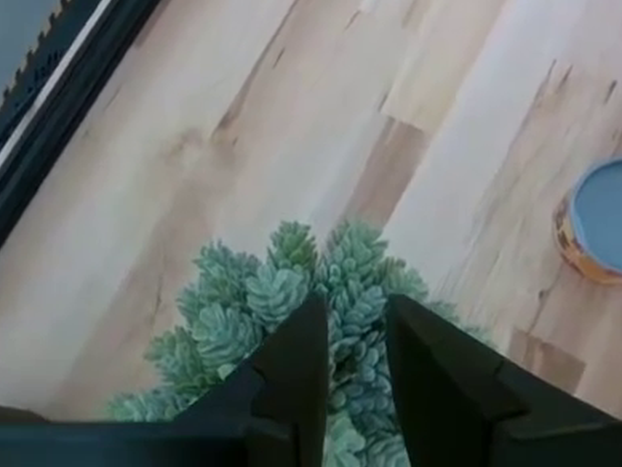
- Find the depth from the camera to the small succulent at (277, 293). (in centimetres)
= 17.9
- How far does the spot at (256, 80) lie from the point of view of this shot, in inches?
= 14.0
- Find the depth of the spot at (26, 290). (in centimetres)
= 34.4
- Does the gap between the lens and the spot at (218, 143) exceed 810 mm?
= no
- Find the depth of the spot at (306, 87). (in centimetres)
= 34.8
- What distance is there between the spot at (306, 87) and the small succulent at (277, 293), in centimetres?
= 20.7
